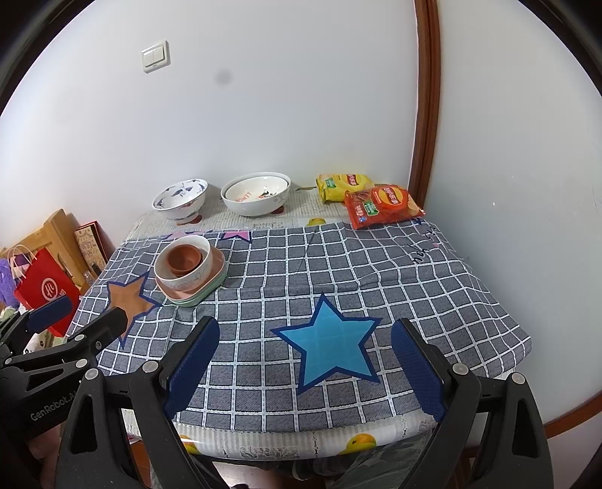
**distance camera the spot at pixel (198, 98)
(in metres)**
About 0.511 metres.

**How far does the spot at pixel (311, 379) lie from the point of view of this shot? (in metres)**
About 0.296 metres.

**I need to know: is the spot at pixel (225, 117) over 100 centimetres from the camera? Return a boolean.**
False

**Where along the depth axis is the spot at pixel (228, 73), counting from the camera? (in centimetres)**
About 47.7 centimetres.

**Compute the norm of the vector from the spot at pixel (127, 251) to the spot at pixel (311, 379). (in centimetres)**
About 60.8 centimetres.

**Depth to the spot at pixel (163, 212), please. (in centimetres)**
About 54.3 centimetres.

